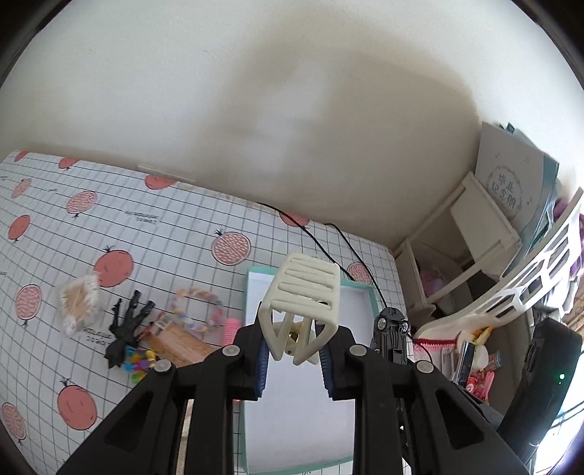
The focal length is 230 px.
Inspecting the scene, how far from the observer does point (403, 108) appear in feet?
1.10

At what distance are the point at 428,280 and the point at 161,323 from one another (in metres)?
0.64

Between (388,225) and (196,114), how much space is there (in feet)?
1.82

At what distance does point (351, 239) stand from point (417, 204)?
22.1 centimetres

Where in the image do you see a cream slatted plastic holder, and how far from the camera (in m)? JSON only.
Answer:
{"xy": [305, 292], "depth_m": 0.093}

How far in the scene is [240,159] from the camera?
0.45m

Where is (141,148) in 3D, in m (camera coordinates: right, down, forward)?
(-0.352, -0.243, 0.399)

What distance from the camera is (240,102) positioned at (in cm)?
34.9

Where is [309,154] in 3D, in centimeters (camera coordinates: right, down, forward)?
(3.8, -20.3, 43.8)

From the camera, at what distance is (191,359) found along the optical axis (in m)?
0.22

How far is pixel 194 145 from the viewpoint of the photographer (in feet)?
1.36

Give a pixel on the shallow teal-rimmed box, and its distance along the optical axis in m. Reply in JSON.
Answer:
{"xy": [360, 292], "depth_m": 0.407}

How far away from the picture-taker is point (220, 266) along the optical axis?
338 millimetres

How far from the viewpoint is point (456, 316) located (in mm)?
324

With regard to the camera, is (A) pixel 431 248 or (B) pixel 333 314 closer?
(B) pixel 333 314

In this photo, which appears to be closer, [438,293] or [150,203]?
[150,203]

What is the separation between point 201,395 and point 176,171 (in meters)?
0.53

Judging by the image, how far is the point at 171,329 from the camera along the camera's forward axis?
231 millimetres

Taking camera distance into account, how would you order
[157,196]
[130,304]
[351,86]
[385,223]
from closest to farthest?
[130,304]
[351,86]
[157,196]
[385,223]
